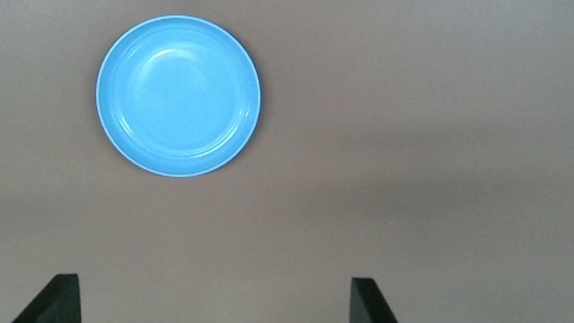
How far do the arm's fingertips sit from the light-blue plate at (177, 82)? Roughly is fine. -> approximately 0.43 meters
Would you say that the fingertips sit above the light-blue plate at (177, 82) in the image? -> no
